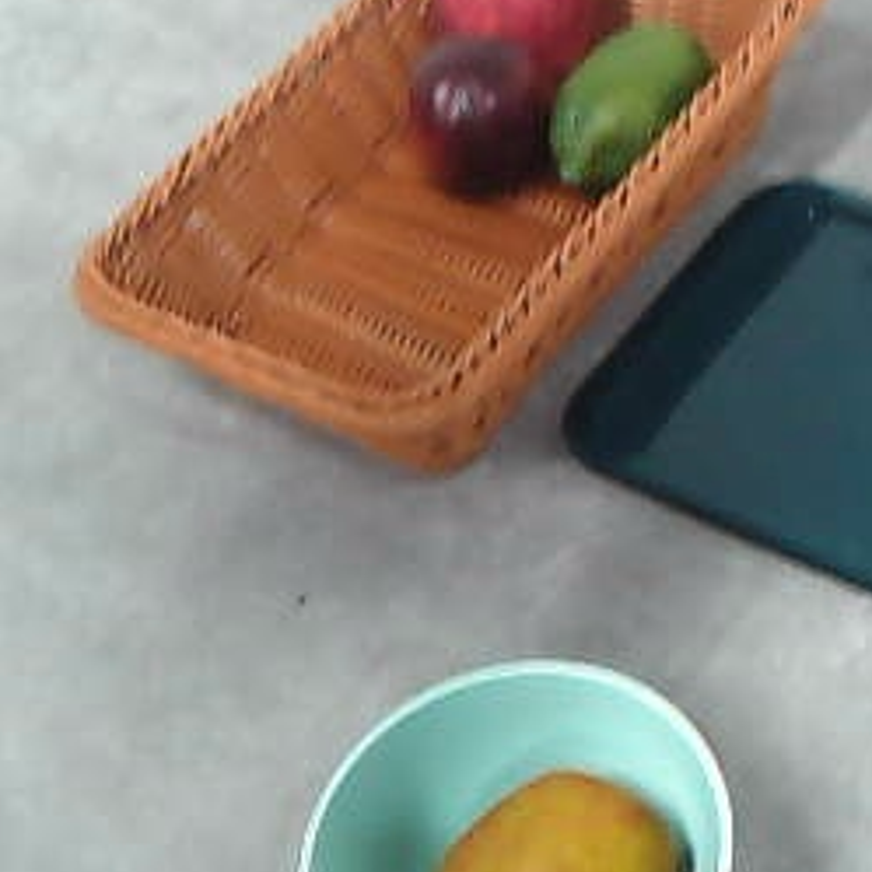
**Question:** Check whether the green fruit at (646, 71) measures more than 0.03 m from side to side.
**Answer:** Yep

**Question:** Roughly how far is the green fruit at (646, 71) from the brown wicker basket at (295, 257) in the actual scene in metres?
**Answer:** 0.166 m

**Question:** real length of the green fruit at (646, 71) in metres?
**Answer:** 0.073 m

